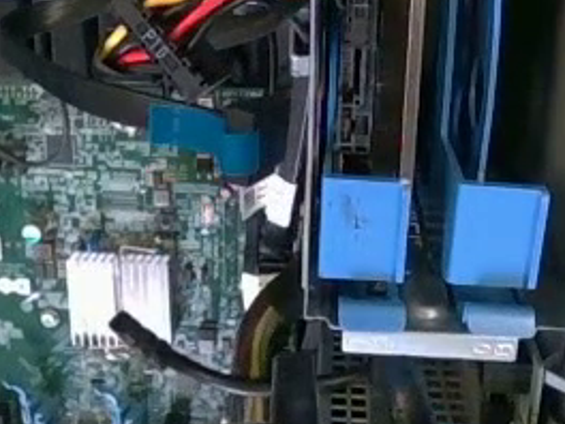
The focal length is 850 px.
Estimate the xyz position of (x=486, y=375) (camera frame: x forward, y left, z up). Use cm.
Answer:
(26.2, -6.2, -5.0)

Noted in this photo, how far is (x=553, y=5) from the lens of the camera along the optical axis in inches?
9.02

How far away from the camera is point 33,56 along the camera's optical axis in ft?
0.594

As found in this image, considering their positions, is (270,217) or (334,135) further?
(270,217)

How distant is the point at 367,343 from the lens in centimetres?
21.9

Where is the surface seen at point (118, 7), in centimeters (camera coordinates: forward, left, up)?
(15.5, 3.1, 3.8)

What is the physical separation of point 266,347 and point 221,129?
15.7 cm

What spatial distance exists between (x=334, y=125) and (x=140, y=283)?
0.187m

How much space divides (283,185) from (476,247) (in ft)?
0.305

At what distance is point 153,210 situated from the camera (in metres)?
0.362

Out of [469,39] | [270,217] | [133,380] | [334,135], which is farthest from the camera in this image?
[133,380]

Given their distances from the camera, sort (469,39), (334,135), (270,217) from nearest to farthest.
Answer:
(334,135), (469,39), (270,217)

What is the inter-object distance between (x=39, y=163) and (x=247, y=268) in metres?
0.103

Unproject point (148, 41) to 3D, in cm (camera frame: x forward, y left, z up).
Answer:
(15.7, 2.5, 3.2)

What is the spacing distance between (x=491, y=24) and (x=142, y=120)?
0.099 metres

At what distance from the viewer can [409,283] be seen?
0.229m

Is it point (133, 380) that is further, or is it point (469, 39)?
point (133, 380)

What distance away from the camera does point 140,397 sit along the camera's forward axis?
39.7cm

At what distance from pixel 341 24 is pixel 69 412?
27.5 cm

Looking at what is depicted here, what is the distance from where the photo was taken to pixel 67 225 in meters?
0.368

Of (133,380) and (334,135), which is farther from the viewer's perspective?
(133,380)

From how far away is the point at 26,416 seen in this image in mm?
402

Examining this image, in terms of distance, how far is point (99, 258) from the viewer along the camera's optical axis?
0.363 metres
